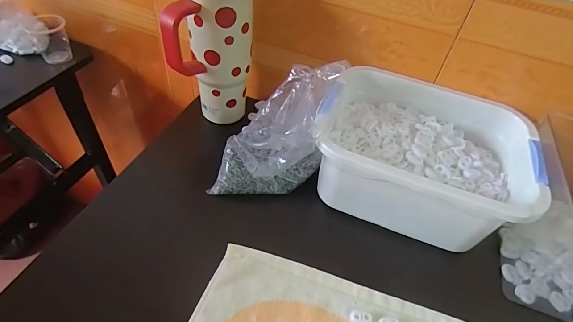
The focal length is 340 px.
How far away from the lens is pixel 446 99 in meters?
0.47

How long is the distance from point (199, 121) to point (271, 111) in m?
0.18

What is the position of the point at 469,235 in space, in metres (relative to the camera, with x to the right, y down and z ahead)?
(0.209, 0.085, 0.390)

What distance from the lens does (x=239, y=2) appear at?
41.5cm

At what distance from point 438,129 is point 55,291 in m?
0.51

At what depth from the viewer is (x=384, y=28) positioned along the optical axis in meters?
0.45

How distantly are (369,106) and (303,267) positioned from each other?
0.806ft

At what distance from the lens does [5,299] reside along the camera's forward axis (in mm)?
349

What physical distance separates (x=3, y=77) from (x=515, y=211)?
795 millimetres

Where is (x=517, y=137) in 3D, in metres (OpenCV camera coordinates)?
(0.288, -0.030, 0.426)

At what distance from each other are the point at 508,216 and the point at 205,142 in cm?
43.4

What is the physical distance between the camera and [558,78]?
41.4 centimetres

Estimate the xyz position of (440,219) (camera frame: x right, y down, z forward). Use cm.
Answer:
(17.3, 6.6, 38.3)

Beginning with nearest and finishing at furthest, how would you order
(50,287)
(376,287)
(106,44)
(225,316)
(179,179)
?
1. (225,316)
2. (50,287)
3. (376,287)
4. (179,179)
5. (106,44)

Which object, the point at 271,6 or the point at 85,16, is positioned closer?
the point at 271,6

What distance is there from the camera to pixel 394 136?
1.398ft

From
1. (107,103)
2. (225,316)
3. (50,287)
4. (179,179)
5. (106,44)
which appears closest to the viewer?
(225,316)

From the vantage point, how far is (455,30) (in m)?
0.42

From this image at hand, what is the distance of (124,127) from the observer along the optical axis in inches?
39.17

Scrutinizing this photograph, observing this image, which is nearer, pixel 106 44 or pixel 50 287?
pixel 50 287

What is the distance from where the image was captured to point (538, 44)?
0.40 m

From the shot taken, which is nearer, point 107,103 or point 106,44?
point 106,44

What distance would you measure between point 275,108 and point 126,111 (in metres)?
0.71
